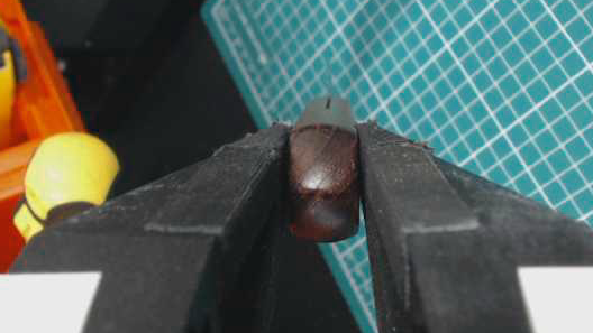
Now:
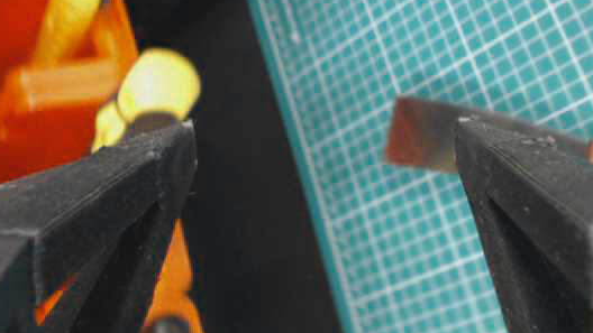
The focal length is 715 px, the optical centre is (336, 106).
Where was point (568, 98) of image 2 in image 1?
[564, 73]
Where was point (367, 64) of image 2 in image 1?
[342, 74]
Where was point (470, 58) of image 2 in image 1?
[447, 48]
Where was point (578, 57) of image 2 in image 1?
[566, 25]
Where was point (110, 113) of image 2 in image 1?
[25, 215]
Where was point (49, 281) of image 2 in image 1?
on the gripper
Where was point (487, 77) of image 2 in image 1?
[471, 66]
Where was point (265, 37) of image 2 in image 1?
[233, 65]
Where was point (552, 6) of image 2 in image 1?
out of view
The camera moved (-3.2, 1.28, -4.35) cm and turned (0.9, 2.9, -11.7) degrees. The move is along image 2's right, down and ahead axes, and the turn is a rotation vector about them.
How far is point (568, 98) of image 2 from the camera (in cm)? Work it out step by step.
In image 1: (564, 73)
Lens distortion: small
Without the rotation = (564, 73) rotated by (-0.9, -2.9, 11.7) degrees = (526, 127)
Shift in x = 526 − 568 = -42 px
Pixels from centre = 526 − 336 = 190 px
Depth = (focal length × move right − pixels from centre × move ahead) / shift = (715 × (-3.2) − 190 × (-4.35)) / (-42) = (-2288 − (-826.5)) / (-42) = -1461.5 / (-42) = 34.8 cm
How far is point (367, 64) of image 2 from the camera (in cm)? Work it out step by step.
In image 1: (342, 74)
Lens distortion: small
Without the rotation = (342, 74) rotated by (-0.9, -2.9, 11.7) degrees = (311, 83)
Shift in x = 311 − 367 = -56 px
Pixels from centre = 311 − 336 = -25 px
Depth = (focal length × move right − pixels from centre × move ahead) / shift = (715 × (-3.2) − (-25) × (-4.35)) / (-56) = (-2288 − 108.75) / (-56) = -2396.75 / (-56) = 42.8 cm
